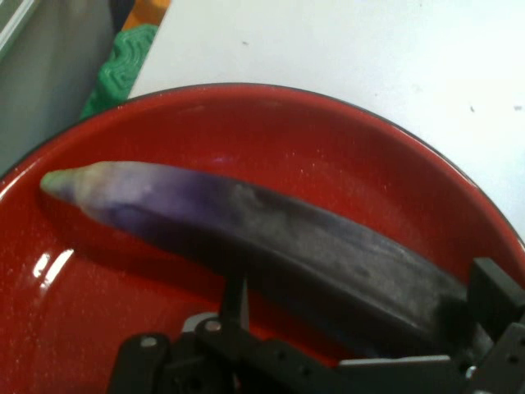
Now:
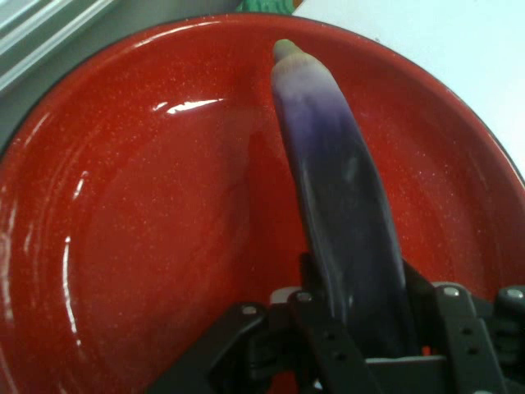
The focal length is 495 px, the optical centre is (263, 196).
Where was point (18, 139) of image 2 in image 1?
out of view
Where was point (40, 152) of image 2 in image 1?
out of view
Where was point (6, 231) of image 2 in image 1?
out of view
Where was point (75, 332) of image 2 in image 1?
out of view
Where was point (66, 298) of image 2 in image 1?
out of view
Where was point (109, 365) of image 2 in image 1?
out of view
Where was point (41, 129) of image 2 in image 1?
out of view
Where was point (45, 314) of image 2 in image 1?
out of view
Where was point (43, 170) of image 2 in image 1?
out of view
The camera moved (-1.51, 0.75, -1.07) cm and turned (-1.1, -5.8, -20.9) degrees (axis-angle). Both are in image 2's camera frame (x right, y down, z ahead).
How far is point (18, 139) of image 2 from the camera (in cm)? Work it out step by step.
Same point in image 1: out of view, so can't triangulate
Depth by eye ≈ 19.3 cm
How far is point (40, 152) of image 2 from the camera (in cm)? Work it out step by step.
Same point in image 1: out of view, so can't triangulate
Depth by eye ≈ 20.1 cm
